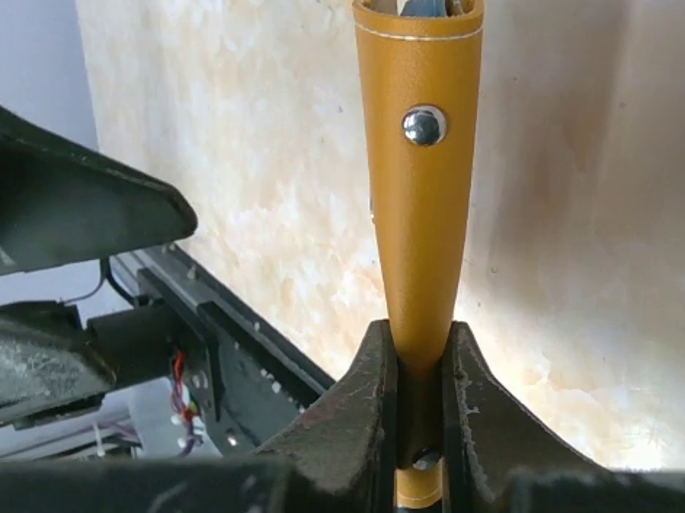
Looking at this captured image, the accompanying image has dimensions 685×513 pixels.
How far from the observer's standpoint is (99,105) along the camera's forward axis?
0.682 meters

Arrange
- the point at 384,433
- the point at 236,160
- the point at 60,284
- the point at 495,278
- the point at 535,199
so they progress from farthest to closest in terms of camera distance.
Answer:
the point at 60,284 > the point at 236,160 > the point at 495,278 > the point at 535,199 > the point at 384,433

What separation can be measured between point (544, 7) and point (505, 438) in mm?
122

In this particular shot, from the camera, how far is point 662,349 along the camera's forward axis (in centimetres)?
14.5

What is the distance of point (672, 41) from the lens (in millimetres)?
127

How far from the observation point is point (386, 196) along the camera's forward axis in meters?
0.104

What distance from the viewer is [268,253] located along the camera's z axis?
360 mm

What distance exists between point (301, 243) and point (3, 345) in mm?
200

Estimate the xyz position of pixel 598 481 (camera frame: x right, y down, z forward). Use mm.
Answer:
(13, 12, 31)

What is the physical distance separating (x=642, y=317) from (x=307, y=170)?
18.2 centimetres

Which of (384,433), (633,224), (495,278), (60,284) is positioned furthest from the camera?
(60,284)

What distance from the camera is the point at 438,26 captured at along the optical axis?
0.288 ft

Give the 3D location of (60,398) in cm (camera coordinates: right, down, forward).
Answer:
(-5.5, 2.8, 13.4)

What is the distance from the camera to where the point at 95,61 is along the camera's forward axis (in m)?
0.655

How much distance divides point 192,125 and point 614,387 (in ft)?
1.121

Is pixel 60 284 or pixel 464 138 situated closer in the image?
pixel 464 138

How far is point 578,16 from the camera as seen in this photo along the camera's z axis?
0.148m

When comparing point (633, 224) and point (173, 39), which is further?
point (173, 39)

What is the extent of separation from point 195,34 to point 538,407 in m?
0.309

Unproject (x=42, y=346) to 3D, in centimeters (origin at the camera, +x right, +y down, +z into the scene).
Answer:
(-5.4, 1.6, 12.5)

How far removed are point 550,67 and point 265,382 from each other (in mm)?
297

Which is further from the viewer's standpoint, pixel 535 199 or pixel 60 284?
pixel 60 284

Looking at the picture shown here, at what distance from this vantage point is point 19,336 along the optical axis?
0.124 metres
